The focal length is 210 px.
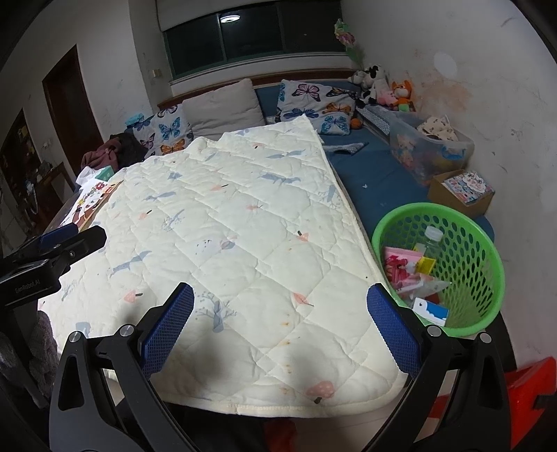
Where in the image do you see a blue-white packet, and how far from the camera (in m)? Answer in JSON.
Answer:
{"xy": [432, 311], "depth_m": 0.238}

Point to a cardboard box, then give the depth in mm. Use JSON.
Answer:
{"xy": [463, 191], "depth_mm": 630}

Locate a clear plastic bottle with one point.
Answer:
(431,240)

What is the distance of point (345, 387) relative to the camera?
0.15 metres

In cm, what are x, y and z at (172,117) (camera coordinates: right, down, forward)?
(-88.3, -87.3, 144.0)

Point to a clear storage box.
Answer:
[432,150]

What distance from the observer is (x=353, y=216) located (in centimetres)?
31.0

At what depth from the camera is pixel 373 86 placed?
122.6 cm

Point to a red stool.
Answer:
(522, 386)

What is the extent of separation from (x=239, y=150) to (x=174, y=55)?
242.6 cm

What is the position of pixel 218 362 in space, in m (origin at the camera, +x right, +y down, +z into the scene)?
(-0.064, 0.142, 0.180)

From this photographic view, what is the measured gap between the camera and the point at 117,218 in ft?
1.37

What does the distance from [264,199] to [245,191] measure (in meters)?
0.05

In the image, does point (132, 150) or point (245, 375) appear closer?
point (245, 375)

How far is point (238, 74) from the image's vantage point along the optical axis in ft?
6.14

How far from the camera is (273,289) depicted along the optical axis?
24.1cm

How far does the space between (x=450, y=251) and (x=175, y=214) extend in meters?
0.57

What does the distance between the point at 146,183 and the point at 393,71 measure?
166.2 centimetres

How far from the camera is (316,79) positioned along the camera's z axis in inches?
62.79

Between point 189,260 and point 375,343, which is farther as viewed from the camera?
point 189,260

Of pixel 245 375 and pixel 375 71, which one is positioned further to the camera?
pixel 375 71

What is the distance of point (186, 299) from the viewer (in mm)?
97

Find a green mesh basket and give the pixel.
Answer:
(463, 223)
